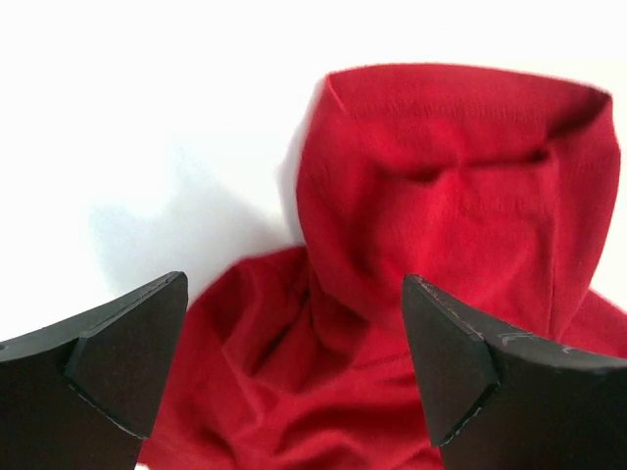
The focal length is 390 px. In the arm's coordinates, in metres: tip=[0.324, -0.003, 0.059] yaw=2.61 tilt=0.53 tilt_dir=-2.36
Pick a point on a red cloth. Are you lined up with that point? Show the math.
Red cloth: at (468, 178)
Spot straight below the gripper: (282, 238)
Offset right in the image ≈ 0.085 m
Offset up in the image ≈ 0.031 m
Image right, in the arm's axes = (cos(yaw), sin(yaw)) = (cos(2.61), sin(2.61)) = (-0.862, 0.507)
Image up, in the arm's axes = (-sin(yaw), cos(yaw)) = (-0.507, -0.862)
Move = offset right * image right + offset up * image up = 0.085 * (-0.862, 0.507) + 0.031 * (-0.507, -0.862) = (-0.089, 0.016) m
New position = tip + move = (0.324, -0.003) + (-0.089, 0.016) = (0.235, 0.013) m
Length of the move = sqrt((-0.089)^2 + 0.016^2) = 0.090 m
Lined up (within 0.02 m)? 0.090 >= 0.02, so no
